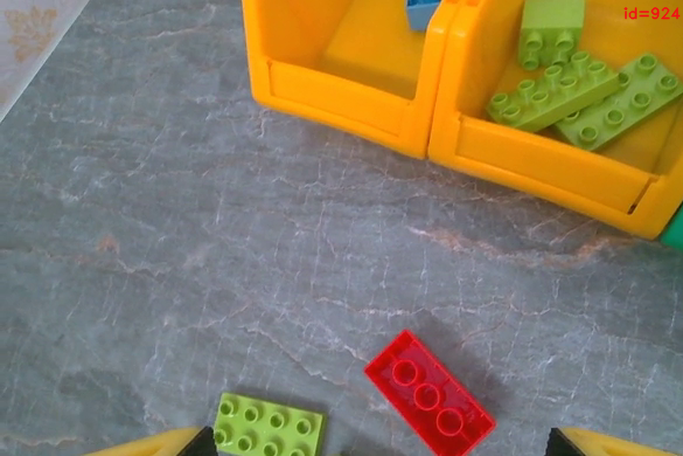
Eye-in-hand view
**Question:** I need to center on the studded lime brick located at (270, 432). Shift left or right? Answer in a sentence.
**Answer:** The studded lime brick located at (270, 432) is positioned to the gripper's left.

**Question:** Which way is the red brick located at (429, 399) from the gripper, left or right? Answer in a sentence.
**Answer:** Aligning the TCP with the red brick located at (429, 399) requires a shift to the right.

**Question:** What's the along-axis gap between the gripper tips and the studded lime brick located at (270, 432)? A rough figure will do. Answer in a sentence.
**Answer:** The remaining forward travel before the fingers are even with the studded lime brick located at (270, 432) is 5 inches.

